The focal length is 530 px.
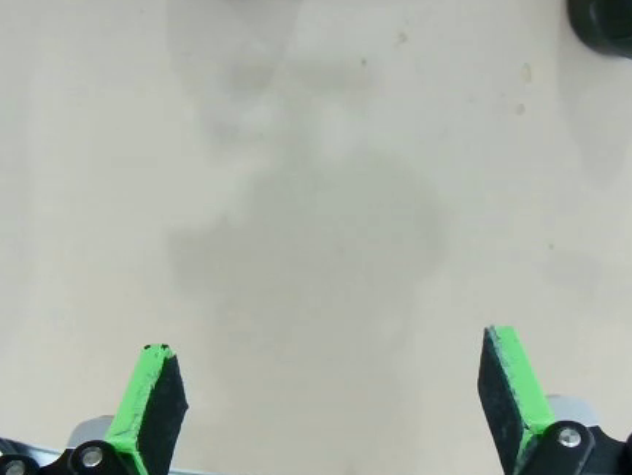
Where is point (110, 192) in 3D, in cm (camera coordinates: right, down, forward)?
(-11.9, -2.6, 28.9)

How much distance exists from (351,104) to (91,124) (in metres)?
0.148

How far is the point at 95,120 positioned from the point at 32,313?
0.425ft

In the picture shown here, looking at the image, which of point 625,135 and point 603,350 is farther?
point 603,350

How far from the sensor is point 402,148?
29.4 cm

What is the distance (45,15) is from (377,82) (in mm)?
198

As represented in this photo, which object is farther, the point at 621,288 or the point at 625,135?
the point at 621,288

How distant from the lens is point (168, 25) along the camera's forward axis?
269mm

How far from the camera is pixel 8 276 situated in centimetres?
29.6

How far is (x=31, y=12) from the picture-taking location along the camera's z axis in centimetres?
26.0

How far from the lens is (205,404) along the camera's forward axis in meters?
0.323

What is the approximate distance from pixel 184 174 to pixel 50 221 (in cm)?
8.9

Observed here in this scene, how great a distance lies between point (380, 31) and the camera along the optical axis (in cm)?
27.8

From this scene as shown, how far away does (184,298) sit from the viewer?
0.306 m

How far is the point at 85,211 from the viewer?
0.290 meters

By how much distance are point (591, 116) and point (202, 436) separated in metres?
0.326

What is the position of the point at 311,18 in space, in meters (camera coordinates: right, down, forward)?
(-0.003, -0.120, 0.274)

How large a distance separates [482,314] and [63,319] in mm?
264

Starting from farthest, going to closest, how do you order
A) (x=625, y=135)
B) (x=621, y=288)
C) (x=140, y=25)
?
(x=621, y=288) > (x=625, y=135) > (x=140, y=25)

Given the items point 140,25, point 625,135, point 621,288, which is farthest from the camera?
point 621,288

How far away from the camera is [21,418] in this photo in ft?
1.048

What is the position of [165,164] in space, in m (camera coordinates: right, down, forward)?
(-0.084, -0.041, 0.287)

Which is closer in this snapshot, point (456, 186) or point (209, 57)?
point (209, 57)
